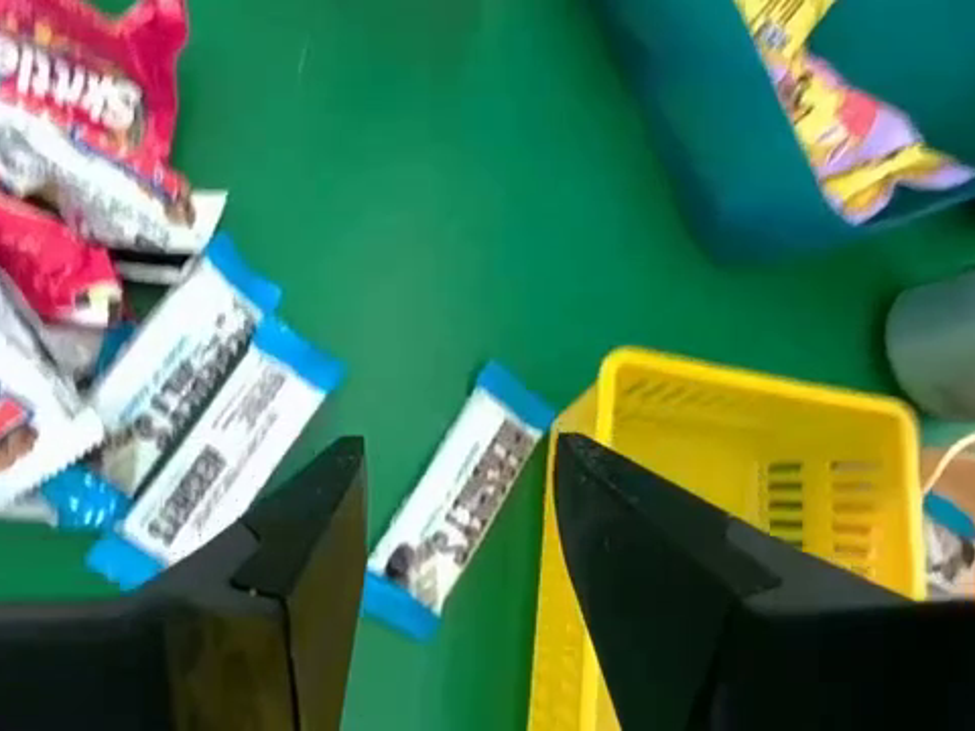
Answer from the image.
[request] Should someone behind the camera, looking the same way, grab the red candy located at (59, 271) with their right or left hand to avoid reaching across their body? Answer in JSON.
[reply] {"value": "left"}
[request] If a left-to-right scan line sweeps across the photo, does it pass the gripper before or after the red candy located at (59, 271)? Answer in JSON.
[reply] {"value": "after"}
